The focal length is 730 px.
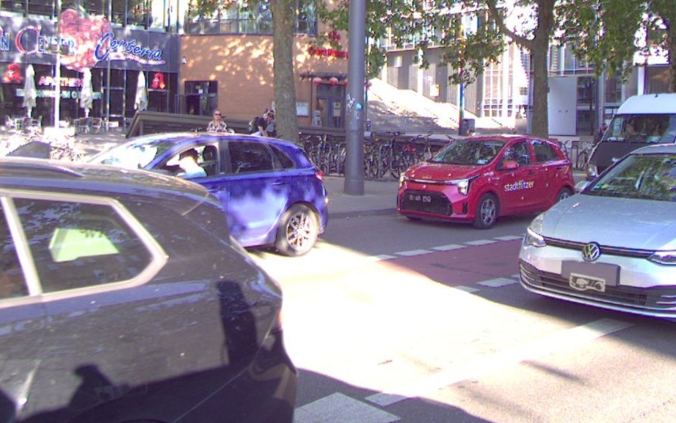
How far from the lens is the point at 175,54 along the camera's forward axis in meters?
45.0

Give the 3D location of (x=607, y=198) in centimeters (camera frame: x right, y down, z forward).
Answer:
(237, -13, 665)

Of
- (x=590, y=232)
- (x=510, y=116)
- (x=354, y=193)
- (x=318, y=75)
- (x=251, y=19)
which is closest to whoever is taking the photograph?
(x=590, y=232)

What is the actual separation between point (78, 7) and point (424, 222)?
34.9m

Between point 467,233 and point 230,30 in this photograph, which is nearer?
point 467,233

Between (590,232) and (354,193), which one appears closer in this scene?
(590,232)

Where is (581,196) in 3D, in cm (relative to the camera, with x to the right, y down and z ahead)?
(222, -15, 690)

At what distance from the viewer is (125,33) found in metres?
42.6

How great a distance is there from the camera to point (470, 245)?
9768mm

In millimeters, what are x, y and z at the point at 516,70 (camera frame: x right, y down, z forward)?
(17329, -13305, 71599)

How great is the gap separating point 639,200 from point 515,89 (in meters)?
68.1

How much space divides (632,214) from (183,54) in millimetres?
42003

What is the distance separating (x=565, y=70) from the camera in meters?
72.0

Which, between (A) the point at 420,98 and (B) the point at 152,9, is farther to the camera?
(A) the point at 420,98

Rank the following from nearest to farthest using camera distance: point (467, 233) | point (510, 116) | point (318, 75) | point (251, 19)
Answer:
point (467, 233) → point (318, 75) → point (251, 19) → point (510, 116)

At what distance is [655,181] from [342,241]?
13.1ft

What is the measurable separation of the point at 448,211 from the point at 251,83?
1345 inches

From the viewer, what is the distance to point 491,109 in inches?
2911

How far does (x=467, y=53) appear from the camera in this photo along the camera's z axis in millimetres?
32307

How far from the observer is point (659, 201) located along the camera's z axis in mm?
6331

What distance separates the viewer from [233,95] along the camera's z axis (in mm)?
44377

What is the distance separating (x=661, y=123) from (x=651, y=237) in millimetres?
13386

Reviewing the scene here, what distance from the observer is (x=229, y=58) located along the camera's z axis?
44164 millimetres
